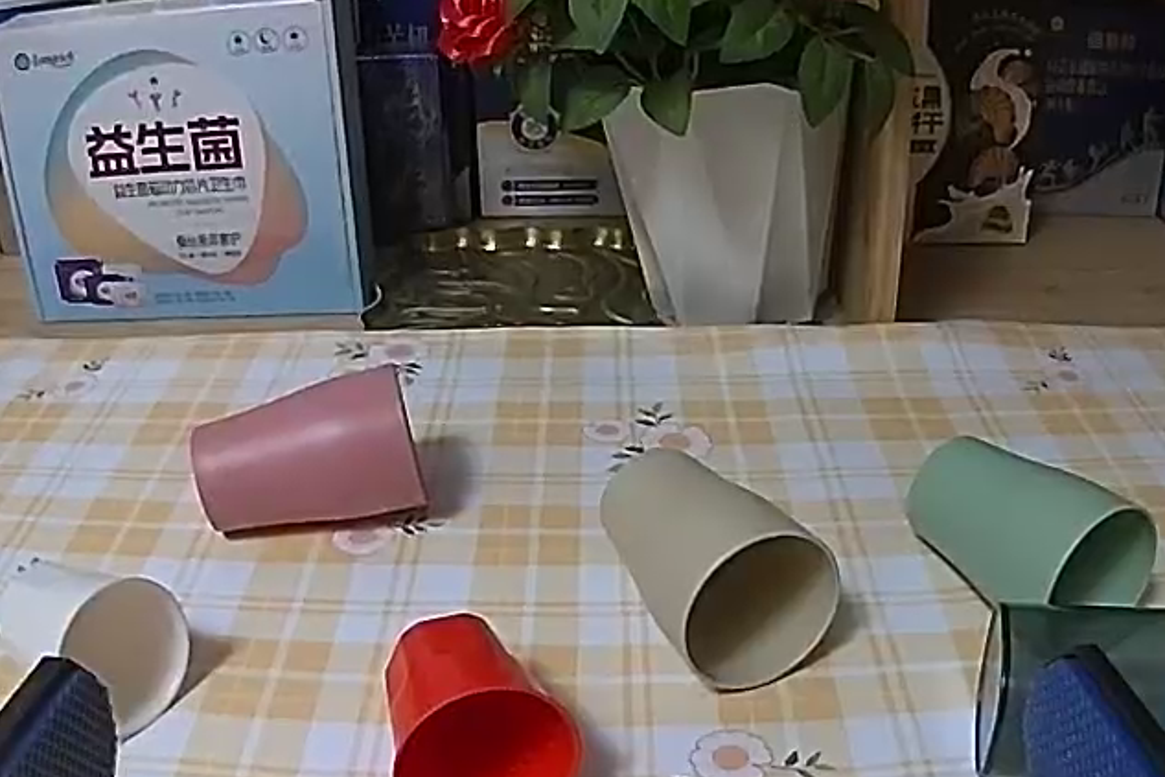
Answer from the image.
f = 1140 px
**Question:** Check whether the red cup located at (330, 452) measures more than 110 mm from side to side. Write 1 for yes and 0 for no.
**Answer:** 0

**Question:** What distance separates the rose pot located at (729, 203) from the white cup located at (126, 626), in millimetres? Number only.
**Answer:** 448

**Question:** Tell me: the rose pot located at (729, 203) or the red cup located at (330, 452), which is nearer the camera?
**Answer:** red cup

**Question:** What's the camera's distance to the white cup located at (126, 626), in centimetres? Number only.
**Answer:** 42.1

